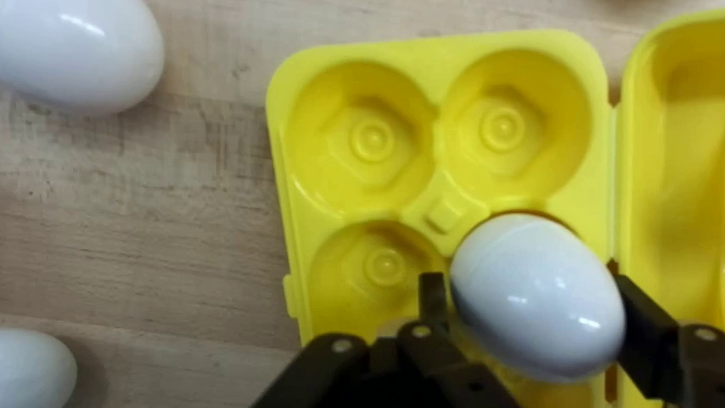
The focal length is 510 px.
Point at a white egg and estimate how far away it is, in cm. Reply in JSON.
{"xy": [533, 287], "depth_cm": 14.1}
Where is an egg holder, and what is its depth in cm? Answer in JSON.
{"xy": [440, 133], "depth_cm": 16.1}
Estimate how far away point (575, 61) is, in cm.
15.3
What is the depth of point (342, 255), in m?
0.175
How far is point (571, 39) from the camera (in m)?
0.152
